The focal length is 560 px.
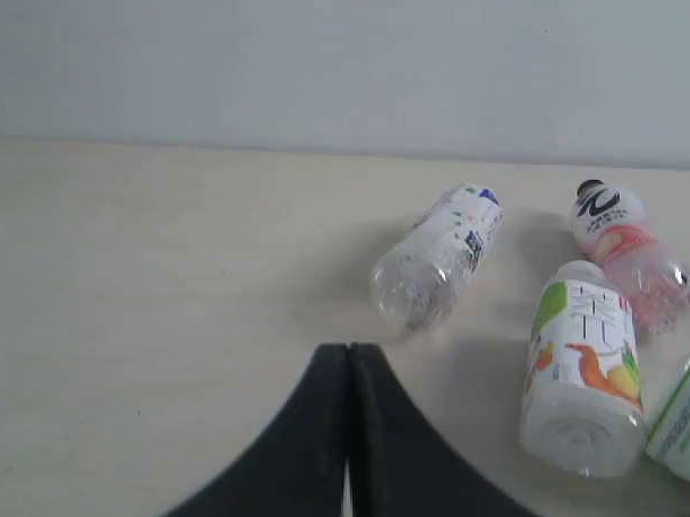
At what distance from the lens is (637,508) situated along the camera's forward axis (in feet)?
1.053

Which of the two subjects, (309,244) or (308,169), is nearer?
(309,244)

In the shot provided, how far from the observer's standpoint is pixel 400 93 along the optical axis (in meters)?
0.673

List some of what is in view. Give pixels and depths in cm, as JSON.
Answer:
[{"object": "slim bottle", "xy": [440, 256], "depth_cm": 40.5}, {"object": "orange-fruit bottle", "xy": [582, 364], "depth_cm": 32.4}]

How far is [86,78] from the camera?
2.000ft

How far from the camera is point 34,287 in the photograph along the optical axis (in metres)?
0.431

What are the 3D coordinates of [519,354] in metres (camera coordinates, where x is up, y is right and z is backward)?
(-0.072, 0.130, -0.420)

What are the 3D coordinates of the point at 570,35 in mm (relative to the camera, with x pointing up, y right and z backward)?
(268, 271, -664)

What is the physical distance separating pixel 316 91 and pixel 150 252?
0.955ft

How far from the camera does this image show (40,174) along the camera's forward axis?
580 mm

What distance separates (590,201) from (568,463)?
0.974 ft

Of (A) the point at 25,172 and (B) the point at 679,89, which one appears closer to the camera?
(A) the point at 25,172

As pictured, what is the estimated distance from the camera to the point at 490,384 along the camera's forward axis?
0.392 metres

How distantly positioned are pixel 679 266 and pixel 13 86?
26.20 inches

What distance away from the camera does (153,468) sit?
31.3 cm

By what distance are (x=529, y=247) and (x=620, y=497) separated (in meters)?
0.271

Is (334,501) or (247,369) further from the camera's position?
(247,369)

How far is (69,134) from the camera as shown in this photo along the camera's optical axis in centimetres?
64.2
